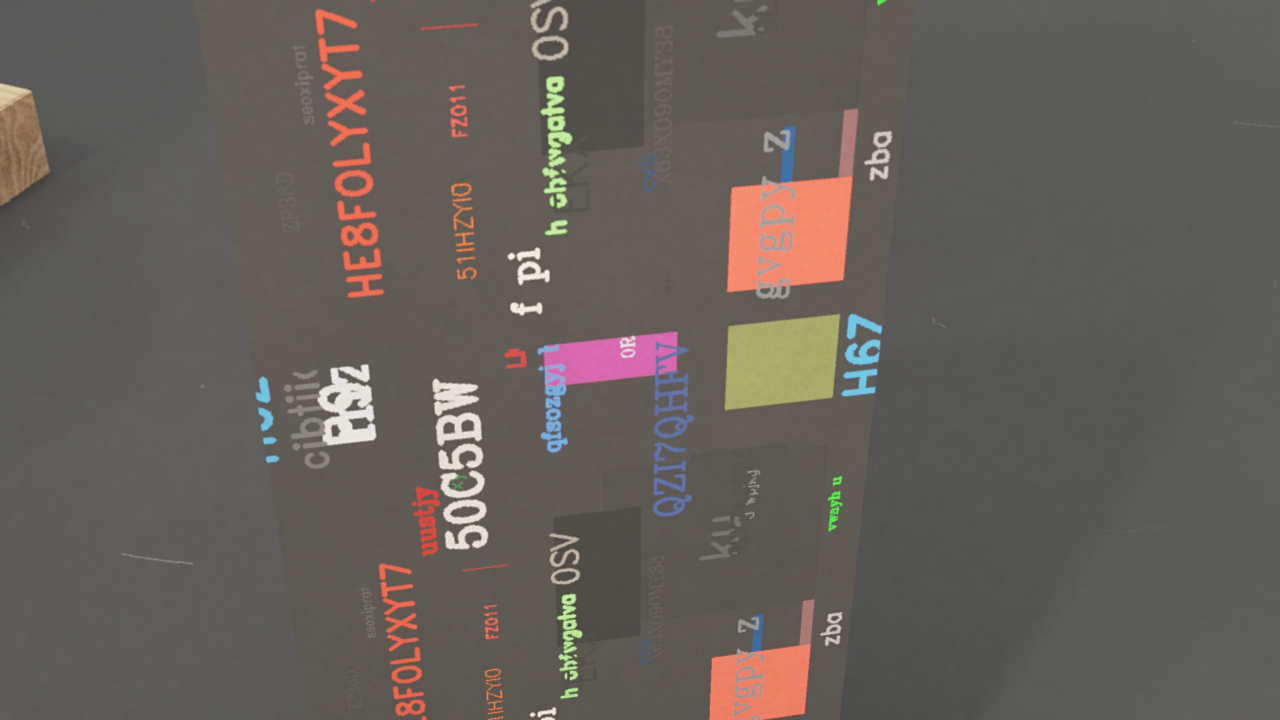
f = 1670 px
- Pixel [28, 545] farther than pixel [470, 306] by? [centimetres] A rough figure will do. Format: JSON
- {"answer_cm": 16}
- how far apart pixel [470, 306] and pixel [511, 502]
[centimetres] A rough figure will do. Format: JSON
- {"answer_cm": 3}
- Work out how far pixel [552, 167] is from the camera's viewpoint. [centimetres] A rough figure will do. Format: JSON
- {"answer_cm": 17}
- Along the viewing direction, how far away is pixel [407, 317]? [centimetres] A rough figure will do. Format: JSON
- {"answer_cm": 18}
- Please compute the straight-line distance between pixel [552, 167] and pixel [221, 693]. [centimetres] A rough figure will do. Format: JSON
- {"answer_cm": 17}
